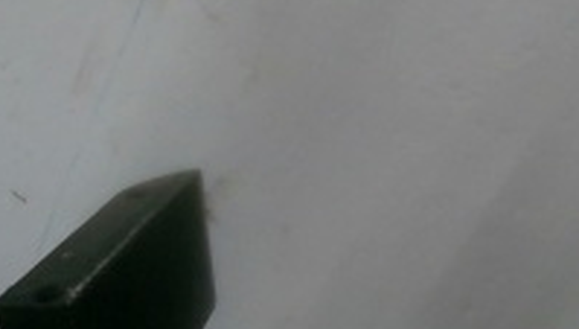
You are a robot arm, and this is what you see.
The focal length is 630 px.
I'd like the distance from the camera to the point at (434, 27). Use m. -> In camera coordinates, the point at (434, 27) has a depth of 0.159 meters.
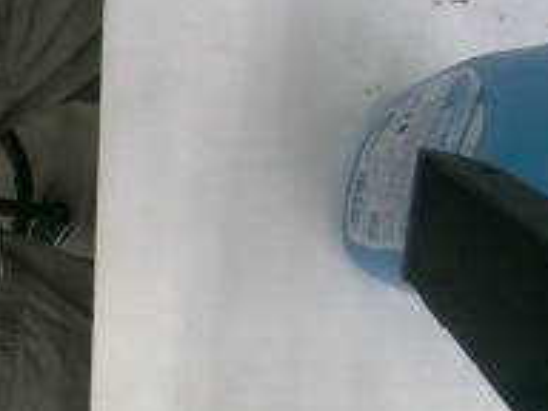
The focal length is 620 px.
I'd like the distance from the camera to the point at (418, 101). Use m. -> In camera coordinates, the point at (418, 101) has a depth of 0.250 meters.
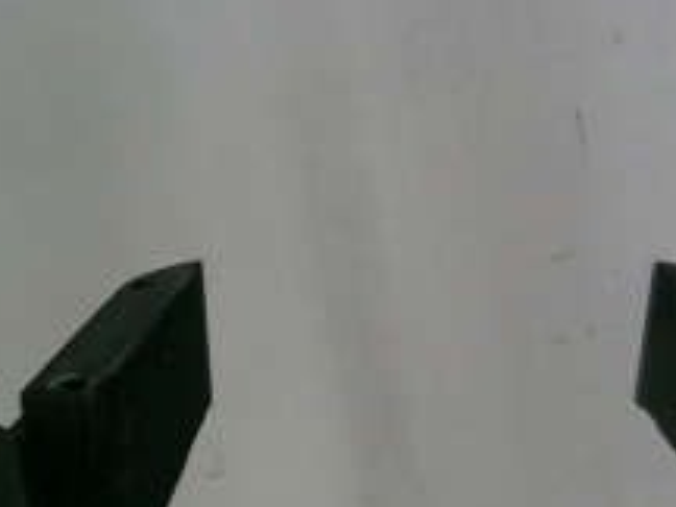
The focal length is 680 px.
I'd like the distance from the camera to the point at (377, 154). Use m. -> In camera coordinates, the point at (377, 154) has a depth of 0.210 meters.
